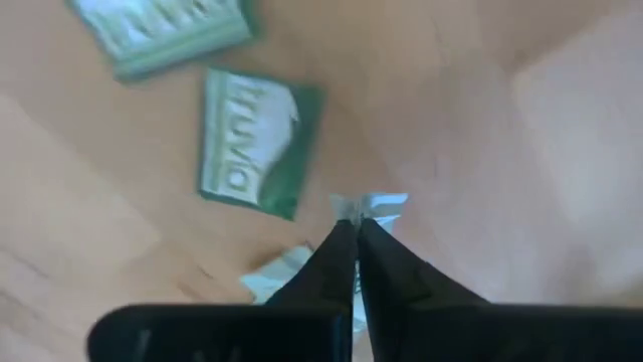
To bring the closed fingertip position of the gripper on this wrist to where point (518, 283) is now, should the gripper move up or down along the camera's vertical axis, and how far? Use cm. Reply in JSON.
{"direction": "down", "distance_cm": 2.7}

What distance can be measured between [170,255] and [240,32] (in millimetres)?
101

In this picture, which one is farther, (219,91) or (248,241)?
(248,241)

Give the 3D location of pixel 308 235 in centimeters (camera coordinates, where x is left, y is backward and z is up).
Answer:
(0.4, -13.6, -2.3)

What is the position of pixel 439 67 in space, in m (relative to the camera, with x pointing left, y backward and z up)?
(-0.038, -0.103, 0.035)

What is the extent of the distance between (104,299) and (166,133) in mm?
102

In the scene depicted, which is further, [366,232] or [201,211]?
[201,211]

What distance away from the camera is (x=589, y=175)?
0.387 feet

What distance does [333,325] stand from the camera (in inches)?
1.33

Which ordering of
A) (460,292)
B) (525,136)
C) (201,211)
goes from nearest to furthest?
1. (460,292)
2. (525,136)
3. (201,211)

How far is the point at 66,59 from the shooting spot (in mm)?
107

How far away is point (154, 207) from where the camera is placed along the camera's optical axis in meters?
0.133

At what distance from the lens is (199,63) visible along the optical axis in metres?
0.105

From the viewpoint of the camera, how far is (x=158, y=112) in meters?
0.114

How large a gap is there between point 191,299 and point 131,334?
0.137 metres

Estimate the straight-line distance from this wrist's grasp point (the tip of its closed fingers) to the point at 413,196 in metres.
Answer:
0.033

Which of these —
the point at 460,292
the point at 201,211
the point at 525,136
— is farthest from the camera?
the point at 201,211

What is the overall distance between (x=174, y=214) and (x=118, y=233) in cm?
3.0

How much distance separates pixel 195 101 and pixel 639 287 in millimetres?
199

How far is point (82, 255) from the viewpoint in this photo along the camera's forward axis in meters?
0.148

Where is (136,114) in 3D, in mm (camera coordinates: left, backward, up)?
(65, -115, 23)

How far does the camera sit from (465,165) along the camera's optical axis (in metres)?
0.118

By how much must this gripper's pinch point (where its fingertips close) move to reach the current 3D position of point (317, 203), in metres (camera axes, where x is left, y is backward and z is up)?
(0.011, -0.019, 0.009)

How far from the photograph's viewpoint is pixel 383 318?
7.0cm

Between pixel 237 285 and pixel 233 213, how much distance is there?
0.040 m

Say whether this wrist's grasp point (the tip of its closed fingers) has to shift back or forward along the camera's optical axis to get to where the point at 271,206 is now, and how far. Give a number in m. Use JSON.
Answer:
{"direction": "forward", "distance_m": 0.018}
